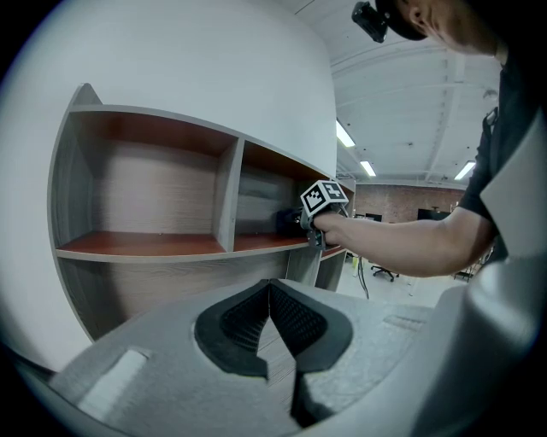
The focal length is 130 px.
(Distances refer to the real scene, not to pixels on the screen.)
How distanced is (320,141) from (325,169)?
0.146 metres

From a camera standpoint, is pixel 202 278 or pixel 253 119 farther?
pixel 253 119

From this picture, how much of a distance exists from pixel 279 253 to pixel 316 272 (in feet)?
0.512

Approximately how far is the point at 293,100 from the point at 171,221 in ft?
2.079

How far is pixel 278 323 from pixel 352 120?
9.818 feet

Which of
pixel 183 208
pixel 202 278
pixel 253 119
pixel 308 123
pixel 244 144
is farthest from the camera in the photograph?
pixel 308 123

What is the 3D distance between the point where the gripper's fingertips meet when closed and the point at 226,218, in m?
0.152

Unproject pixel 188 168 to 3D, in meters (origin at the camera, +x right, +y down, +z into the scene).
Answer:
(-0.200, -0.114, 0.267)

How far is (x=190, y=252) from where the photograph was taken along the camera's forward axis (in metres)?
0.191

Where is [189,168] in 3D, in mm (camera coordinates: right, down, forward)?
(-199, -114, 268)

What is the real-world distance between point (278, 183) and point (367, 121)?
273.9 cm

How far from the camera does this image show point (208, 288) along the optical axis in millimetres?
329

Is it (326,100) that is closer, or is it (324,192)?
(324,192)

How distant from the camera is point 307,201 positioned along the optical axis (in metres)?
0.313

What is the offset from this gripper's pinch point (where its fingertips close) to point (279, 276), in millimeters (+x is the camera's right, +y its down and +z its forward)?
(23, 201, 398)

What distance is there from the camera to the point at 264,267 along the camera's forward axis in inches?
17.69

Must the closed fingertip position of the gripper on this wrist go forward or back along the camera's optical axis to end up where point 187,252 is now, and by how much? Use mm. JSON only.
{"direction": "forward", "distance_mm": 79}

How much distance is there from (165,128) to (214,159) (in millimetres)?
151

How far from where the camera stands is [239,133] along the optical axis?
202 millimetres

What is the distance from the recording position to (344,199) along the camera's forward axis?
0.924 ft

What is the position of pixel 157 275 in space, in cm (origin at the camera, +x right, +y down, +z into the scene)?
(-28.6, 14.8, 24.2)

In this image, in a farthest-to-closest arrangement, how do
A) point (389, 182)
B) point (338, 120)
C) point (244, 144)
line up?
1. point (389, 182)
2. point (338, 120)
3. point (244, 144)

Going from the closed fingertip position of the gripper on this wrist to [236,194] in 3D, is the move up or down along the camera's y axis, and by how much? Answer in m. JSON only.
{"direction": "up", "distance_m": 0.091}

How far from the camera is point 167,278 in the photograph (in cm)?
25.8

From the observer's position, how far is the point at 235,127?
1.059 feet

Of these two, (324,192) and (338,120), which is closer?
(324,192)

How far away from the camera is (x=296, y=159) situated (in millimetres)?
293
